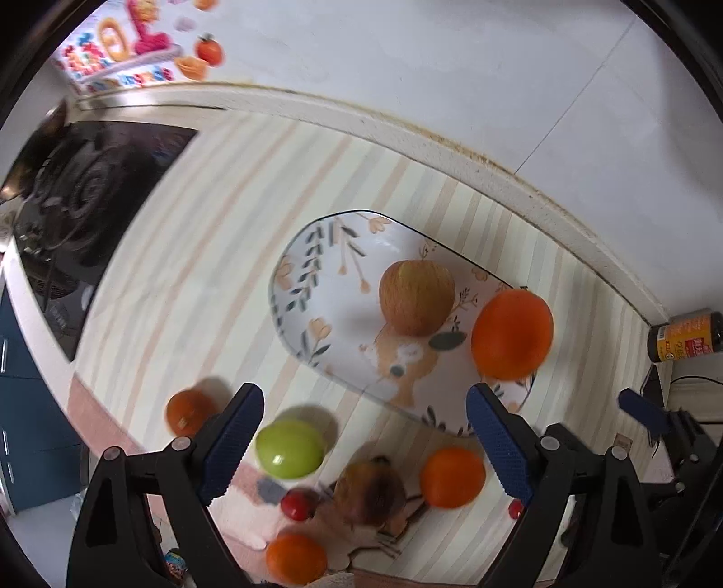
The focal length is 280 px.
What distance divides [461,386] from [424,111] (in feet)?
0.975

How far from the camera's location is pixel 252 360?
0.255 m

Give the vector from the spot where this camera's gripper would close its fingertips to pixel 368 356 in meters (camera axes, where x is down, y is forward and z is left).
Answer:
(0.011, 0.125, -0.005)

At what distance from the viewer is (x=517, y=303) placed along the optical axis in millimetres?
206

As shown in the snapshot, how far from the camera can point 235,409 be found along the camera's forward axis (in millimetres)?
88

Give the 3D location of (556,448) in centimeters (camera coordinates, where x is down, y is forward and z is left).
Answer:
(4.4, 6.3, -6.0)

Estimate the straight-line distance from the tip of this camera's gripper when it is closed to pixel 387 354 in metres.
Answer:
0.129

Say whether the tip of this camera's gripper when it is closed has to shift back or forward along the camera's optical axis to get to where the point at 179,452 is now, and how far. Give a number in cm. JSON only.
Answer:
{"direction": "back", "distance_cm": 6.9}

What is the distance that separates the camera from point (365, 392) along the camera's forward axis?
229 millimetres

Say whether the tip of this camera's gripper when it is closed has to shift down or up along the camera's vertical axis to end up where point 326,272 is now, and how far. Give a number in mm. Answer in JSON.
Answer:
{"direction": "up", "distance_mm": 68}

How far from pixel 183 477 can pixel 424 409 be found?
216 mm

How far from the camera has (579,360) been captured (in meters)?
0.277

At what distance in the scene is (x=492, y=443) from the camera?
0.274 feet

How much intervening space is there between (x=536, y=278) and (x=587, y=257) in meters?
0.111

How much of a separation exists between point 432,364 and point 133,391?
0.343 metres

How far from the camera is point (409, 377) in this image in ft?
0.830

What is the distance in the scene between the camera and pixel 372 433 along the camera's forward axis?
249 mm

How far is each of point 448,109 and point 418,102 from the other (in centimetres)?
3.4

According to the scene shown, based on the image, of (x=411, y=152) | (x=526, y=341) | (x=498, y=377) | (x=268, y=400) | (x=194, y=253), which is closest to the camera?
(x=526, y=341)

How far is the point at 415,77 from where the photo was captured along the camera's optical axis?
0.206 m

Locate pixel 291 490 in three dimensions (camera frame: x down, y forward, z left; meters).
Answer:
(0.185, 0.230, 0.073)

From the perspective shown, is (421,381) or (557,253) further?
(557,253)

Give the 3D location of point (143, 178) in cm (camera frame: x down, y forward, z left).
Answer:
(-19.5, 28.8, 33.3)

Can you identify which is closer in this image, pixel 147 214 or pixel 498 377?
pixel 498 377

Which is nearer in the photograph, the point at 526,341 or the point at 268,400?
the point at 526,341

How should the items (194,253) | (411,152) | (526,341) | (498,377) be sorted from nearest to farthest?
1. (526,341)
2. (498,377)
3. (194,253)
4. (411,152)

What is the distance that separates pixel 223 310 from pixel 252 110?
0.306 metres
